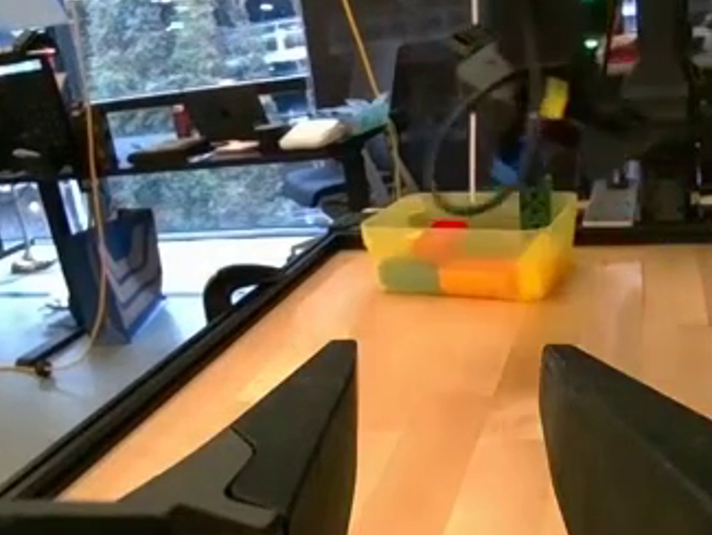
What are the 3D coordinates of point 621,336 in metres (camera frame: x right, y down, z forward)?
(0.199, 0.052, 0.530)

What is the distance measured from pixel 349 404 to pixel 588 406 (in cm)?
2.9

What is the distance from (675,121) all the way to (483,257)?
23.2 cm

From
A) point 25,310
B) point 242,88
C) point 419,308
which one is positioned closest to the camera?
point 419,308

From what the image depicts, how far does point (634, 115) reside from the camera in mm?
501

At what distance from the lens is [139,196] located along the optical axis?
388.5cm

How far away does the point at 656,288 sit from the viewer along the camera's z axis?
1.976ft

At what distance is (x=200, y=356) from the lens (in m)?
0.592

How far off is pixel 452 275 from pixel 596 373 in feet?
1.819

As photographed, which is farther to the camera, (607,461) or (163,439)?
(163,439)

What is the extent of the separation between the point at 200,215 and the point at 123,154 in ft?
4.329

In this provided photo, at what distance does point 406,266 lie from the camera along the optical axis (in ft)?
2.178

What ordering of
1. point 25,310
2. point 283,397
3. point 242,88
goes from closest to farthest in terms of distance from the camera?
point 283,397, point 242,88, point 25,310

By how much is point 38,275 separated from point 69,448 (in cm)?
382.5

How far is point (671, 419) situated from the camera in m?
0.078

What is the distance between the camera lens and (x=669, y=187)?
718mm

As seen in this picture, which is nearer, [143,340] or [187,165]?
[187,165]

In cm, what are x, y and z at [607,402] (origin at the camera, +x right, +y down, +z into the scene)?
(3.0, 1.6, 8.3)

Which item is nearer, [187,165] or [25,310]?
[187,165]

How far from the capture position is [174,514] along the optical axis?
0.039m

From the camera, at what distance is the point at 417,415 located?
471 mm

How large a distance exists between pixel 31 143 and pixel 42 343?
1.048m

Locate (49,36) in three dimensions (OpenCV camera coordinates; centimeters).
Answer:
(-102.2, -77.1, 235.7)
